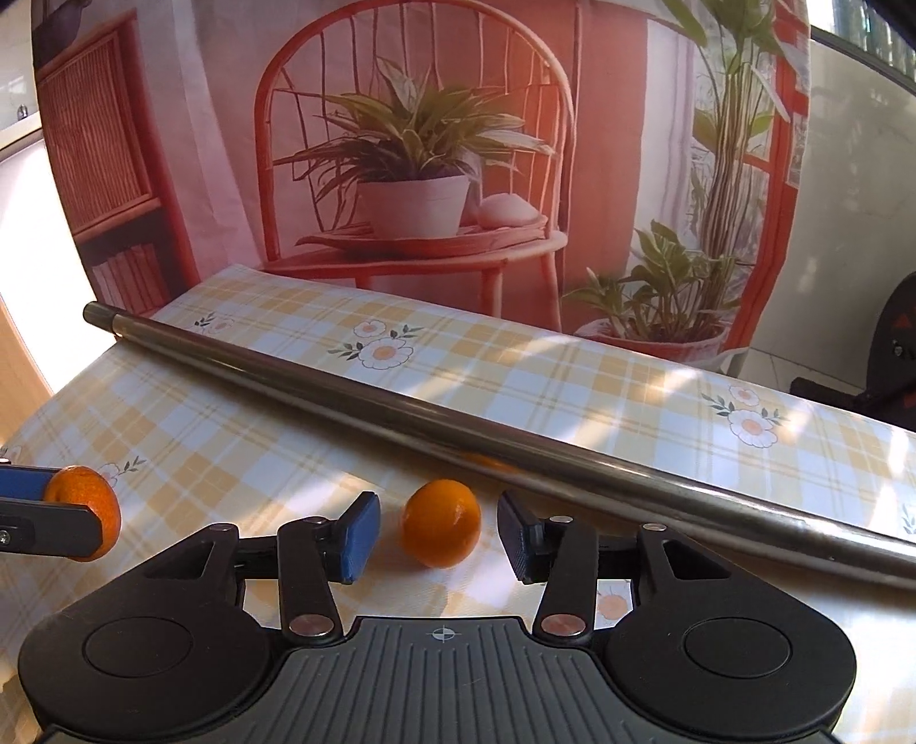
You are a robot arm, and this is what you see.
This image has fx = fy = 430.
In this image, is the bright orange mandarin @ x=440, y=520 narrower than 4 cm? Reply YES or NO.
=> YES
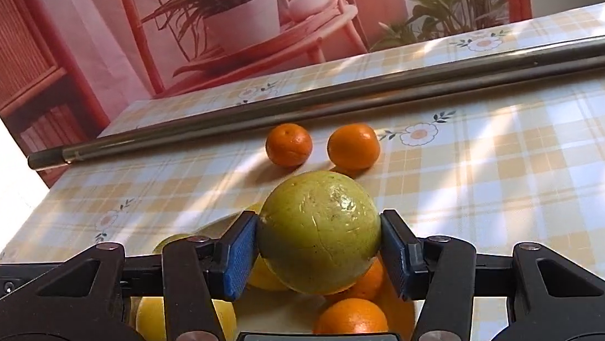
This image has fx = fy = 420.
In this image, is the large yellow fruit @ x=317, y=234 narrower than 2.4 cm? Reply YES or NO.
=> NO
